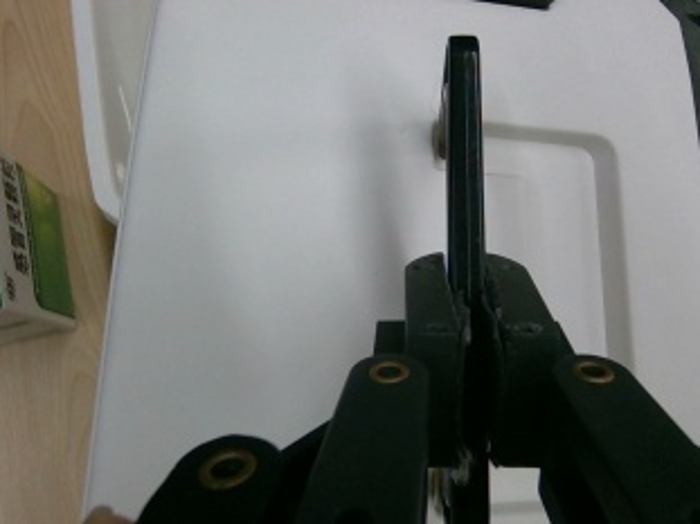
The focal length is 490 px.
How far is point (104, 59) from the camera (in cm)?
30.4
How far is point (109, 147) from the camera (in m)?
0.286
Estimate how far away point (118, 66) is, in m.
0.314
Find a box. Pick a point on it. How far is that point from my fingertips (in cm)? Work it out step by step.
Where the fingertips would meet: at (461, 297), depth ≈ 11.2 cm
Box: at (7, 268), depth ≈ 22.2 cm
Ahead = object depth - fingertip depth = 22.2 - 11.2 = 11.0 cm
Right of the fingertips ≈ -19.9 cm
Down from the fingertips ≈ -0.7 cm
Straight-line distance = sqrt(ahead^2 + right^2 + down^2) = sqrt(11.0^2 + (-19.9)^2 + (-0.7)^2) = 22.7 cm
